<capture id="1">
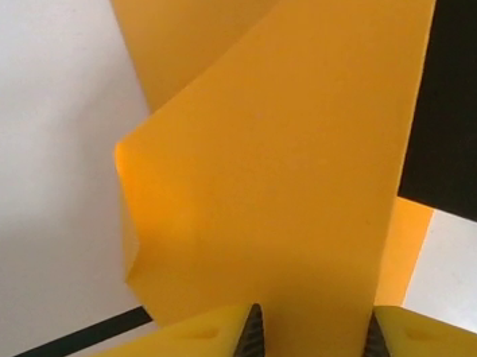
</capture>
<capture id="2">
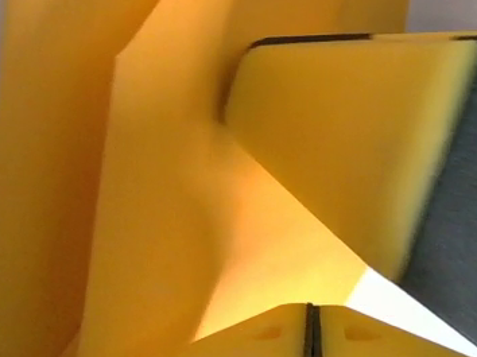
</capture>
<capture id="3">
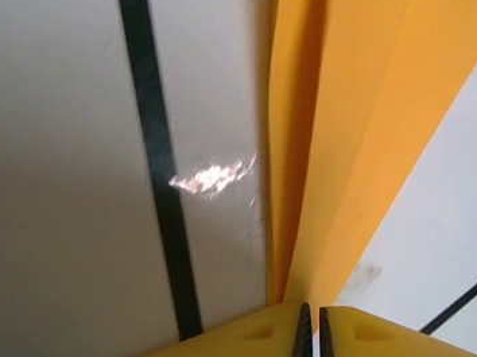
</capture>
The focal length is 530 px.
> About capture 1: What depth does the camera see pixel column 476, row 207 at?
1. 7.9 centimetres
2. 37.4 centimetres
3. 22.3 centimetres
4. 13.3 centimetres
1
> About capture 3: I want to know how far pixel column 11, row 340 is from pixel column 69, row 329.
0.7 centimetres
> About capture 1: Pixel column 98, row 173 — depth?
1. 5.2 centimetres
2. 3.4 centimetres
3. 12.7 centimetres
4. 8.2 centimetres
3
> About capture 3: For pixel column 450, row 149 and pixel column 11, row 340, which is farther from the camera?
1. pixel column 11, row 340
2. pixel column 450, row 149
2
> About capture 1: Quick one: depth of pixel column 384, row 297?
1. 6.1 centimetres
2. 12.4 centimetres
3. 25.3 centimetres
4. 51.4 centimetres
2
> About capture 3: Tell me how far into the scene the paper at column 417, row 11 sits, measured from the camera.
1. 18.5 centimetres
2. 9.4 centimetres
2
